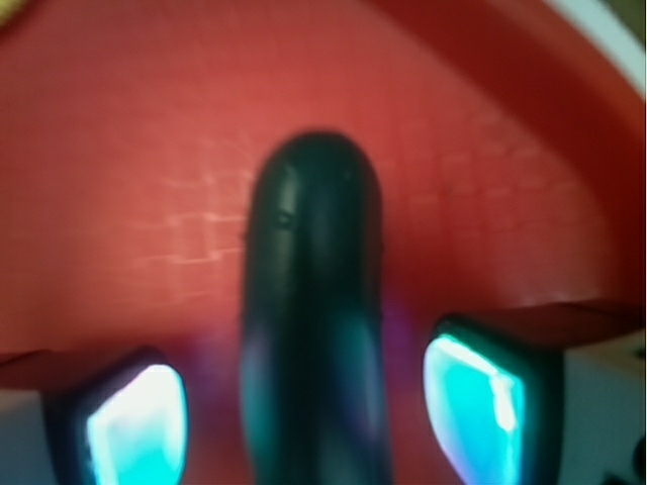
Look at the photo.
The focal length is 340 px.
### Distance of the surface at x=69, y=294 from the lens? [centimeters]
I'd say 7.5 cm.

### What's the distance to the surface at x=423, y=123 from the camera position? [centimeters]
Estimated at 7.8 cm.

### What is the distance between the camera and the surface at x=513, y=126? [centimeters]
7.8 cm, roughly.

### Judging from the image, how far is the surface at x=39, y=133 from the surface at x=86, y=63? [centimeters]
It's about 2.1 cm.

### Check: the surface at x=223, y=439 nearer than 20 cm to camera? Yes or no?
yes

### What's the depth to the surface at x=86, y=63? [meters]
Approximately 0.078 m.

